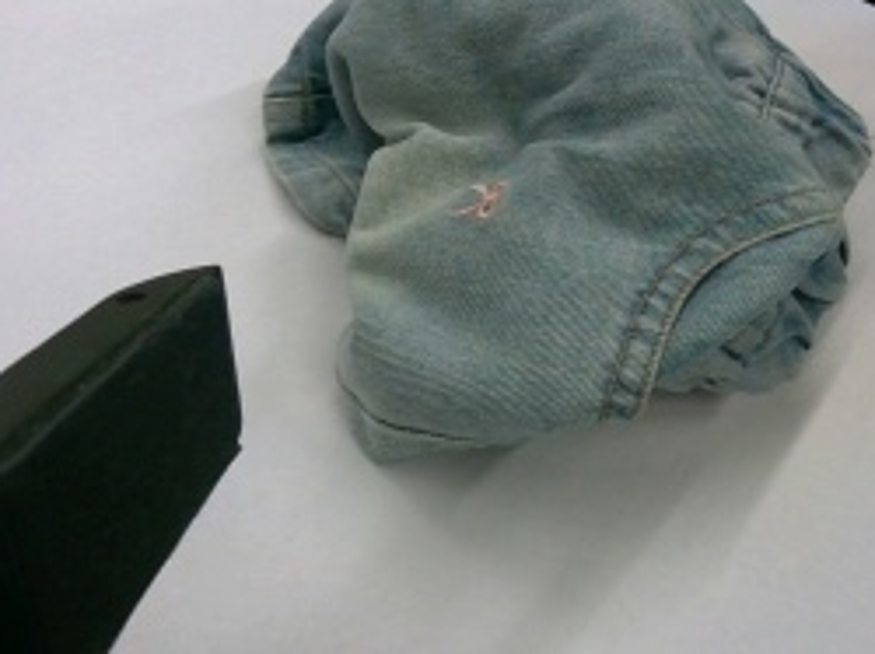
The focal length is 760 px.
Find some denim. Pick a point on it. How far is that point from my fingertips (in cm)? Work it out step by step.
Where the fingertips would meet: at (607, 285), depth ≈ 11.4 cm
Denim: at (575, 155), depth ≈ 19.8 cm
Forward = object depth - fingertip depth = 19.8 - 11.4 = 8.4 cm
Right of the fingertips ≈ -0.1 cm
Down from the fingertips ≈ -2.8 cm
Total distance = sqrt(forward^2 + right^2 + down^2) = sqrt(8.4^2 + (-0.1)^2 + (-2.8)^2) = 8.9 cm
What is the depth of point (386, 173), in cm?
22.4
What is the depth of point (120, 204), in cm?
27.9
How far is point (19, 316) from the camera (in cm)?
23.5
